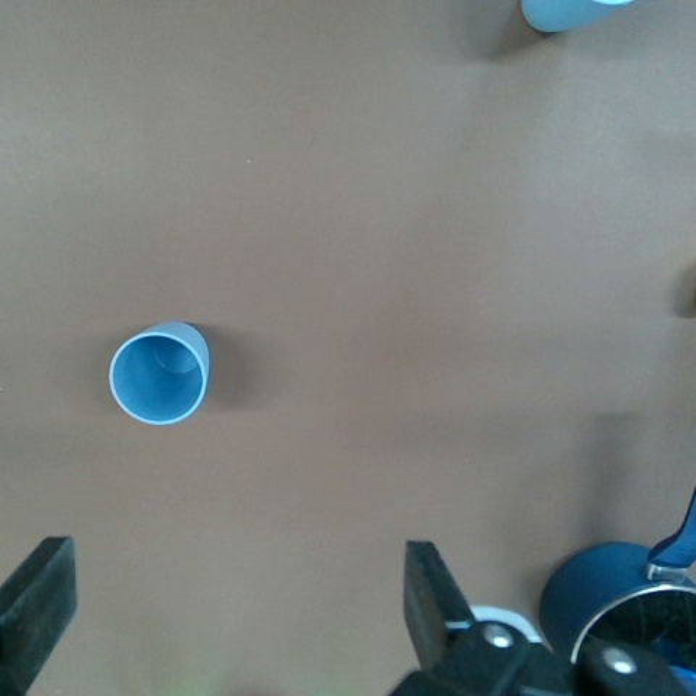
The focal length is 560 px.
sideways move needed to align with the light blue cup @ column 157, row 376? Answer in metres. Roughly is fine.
left 0.11
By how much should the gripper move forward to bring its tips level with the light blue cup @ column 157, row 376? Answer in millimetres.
382
